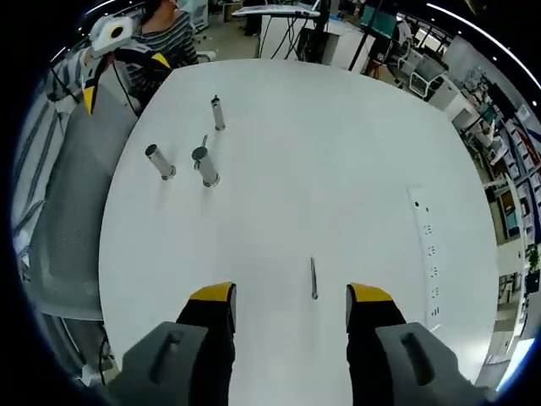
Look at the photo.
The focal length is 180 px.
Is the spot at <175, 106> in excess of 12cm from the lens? Yes
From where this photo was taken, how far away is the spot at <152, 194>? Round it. The depth is 22cm.
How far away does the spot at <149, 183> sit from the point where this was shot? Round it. Looks like 23cm.
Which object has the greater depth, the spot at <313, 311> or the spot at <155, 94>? The spot at <155, 94>, by depth.
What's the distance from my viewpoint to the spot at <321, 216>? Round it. Depth: 24cm.
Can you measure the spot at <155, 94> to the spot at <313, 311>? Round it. Close to 58cm.
